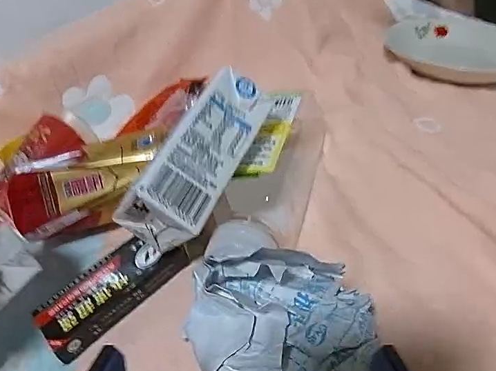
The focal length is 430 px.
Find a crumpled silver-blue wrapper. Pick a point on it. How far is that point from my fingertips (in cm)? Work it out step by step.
Where the fingertips would meet: pixel (247, 359), depth ≈ 12.9 cm
Crumpled silver-blue wrapper: pixel (280, 325), depth ≈ 16.7 cm
Forward = object depth − fingertip depth = 16.7 − 12.9 = 3.8 cm
Right of the fingertips ≈ 1.3 cm
Down from the fingertips ≈ -0.3 cm
Distance = √(forward² + right² + down²) = √(3.8² + 1.3² + (-0.3)²) = 4.0 cm
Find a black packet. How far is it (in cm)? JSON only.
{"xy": [107, 298], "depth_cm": 25.8}
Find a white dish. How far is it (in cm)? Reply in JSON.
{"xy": [460, 49], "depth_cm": 42.7}
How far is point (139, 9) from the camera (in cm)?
46.2
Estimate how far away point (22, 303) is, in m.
0.306
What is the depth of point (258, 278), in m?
0.178
